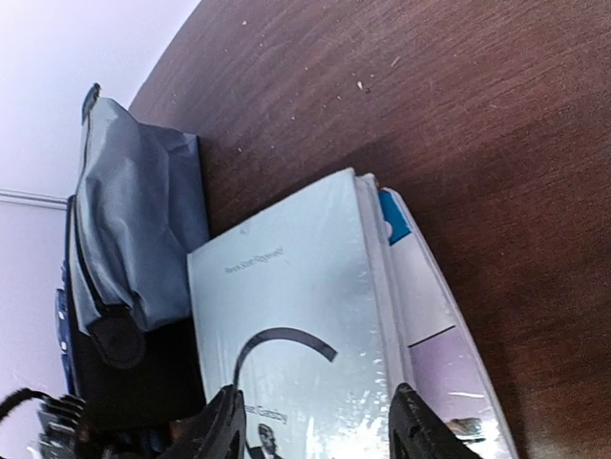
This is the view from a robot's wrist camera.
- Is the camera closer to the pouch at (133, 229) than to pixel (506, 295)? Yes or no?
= No
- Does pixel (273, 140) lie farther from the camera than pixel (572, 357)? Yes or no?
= Yes
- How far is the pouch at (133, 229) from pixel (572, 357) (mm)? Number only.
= 244
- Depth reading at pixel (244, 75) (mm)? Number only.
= 242
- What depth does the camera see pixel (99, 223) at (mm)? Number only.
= 187
